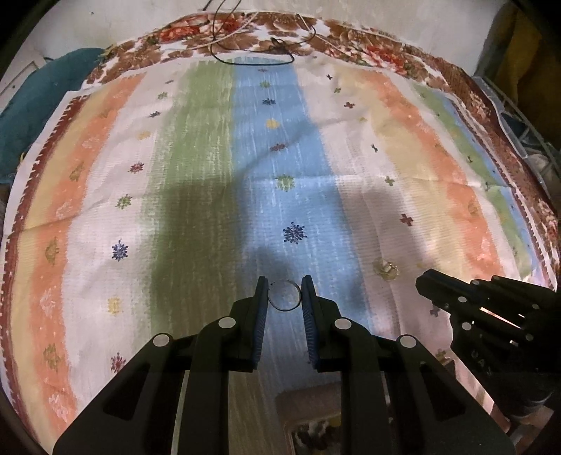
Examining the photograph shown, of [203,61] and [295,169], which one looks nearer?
[295,169]

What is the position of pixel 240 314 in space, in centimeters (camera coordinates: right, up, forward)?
(-1.9, -3.6, 8.7)

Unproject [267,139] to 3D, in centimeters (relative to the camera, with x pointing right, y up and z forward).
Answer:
(-2.2, 11.8, 26.0)

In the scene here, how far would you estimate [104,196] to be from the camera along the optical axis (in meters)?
0.20

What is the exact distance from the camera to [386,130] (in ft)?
1.00

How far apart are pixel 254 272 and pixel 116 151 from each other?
0.27 m

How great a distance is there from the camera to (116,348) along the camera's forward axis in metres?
0.13

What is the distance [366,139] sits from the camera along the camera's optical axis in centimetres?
27.7

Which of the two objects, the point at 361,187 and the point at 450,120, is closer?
the point at 361,187

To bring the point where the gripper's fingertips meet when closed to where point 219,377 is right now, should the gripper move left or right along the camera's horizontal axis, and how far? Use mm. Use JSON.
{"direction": "left", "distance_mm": 18}

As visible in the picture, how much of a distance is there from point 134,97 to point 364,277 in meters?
0.48

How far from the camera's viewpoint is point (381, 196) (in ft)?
0.79

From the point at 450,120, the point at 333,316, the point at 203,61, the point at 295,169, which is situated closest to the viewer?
the point at 333,316

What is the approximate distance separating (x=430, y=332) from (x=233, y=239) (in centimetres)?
23.1

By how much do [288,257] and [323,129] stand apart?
0.621 feet

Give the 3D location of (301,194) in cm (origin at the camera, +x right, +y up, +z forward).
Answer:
(1.9, 3.9, 22.7)

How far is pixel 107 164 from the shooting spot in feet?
0.70

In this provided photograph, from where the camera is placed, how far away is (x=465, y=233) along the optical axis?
0.24 metres

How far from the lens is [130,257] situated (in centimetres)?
17.3

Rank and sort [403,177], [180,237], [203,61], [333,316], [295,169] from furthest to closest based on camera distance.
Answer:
[203,61] > [403,177] > [295,169] > [180,237] > [333,316]

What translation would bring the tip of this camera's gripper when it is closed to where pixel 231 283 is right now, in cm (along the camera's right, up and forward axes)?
(-4.6, -1.1, 5.1)

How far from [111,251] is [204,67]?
408 millimetres

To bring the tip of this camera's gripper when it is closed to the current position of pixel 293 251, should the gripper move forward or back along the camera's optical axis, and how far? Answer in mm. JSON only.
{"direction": "forward", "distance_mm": 71}

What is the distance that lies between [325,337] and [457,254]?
26.5cm

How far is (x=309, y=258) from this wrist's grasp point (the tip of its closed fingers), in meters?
0.07

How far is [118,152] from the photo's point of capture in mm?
225
